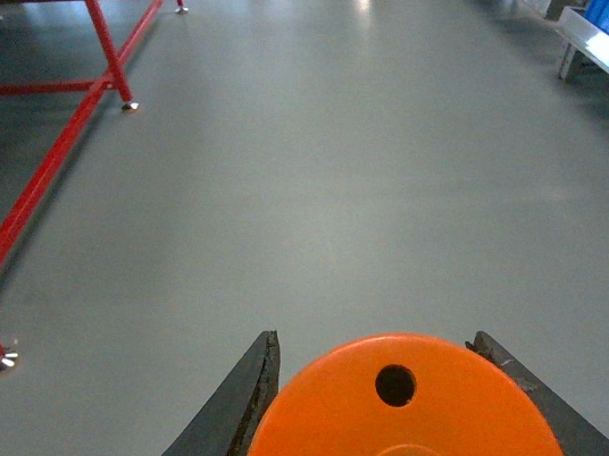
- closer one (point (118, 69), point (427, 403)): Point (427, 403).
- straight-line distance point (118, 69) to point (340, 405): 241.7 cm.
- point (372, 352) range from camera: 6.7 cm.
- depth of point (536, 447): 6.1 cm.
